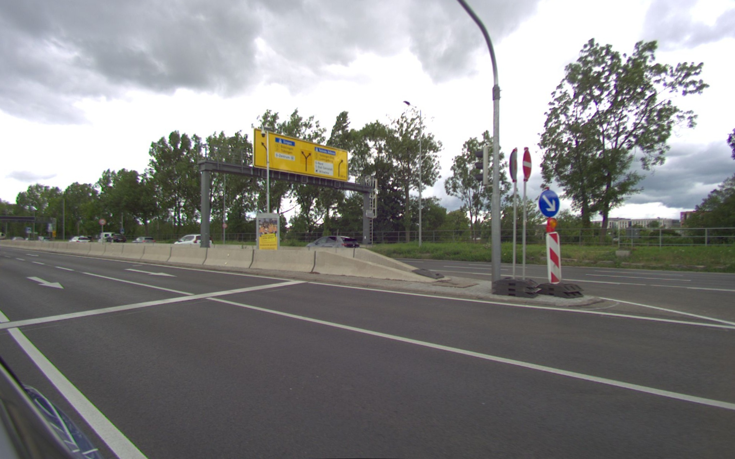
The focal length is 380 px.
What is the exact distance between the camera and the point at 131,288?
12935mm

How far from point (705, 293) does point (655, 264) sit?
12076 millimetres

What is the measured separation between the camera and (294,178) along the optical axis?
27.5 metres

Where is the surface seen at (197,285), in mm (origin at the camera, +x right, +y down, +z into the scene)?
(-5659, 1915, 13153)

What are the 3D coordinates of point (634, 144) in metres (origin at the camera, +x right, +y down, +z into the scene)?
(18.95, -5.69, 26.53)

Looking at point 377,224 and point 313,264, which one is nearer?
point 313,264

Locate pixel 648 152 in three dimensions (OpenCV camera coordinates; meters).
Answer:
(21.80, -5.57, 29.03)

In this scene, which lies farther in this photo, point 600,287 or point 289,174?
point 289,174

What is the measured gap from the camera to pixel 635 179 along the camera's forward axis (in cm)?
2686

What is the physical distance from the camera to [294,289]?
1126 centimetres

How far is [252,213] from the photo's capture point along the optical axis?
6063cm

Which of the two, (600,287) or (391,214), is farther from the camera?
(391,214)

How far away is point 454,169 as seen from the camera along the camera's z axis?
116 ft

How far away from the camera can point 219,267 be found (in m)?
16.5

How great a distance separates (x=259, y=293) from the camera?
10819 mm

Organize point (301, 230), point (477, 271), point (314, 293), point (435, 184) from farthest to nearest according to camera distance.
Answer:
1. point (301, 230)
2. point (435, 184)
3. point (477, 271)
4. point (314, 293)

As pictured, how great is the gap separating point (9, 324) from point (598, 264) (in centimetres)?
2418

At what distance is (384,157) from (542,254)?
1958 cm

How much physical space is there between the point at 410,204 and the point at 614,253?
22837 mm

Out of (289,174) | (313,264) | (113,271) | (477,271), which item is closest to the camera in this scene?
(313,264)

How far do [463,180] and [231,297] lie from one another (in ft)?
105

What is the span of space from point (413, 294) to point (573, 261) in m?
16.5

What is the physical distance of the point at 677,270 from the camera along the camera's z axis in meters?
18.7
